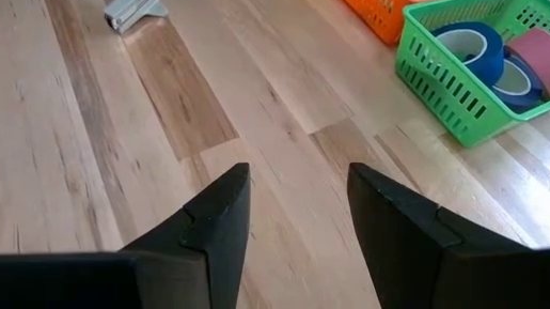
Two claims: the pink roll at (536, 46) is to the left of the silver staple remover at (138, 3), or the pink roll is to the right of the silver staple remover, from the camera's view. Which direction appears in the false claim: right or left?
left
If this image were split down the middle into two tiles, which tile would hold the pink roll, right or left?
right
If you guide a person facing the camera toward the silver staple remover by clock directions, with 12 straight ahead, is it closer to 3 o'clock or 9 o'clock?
3 o'clock
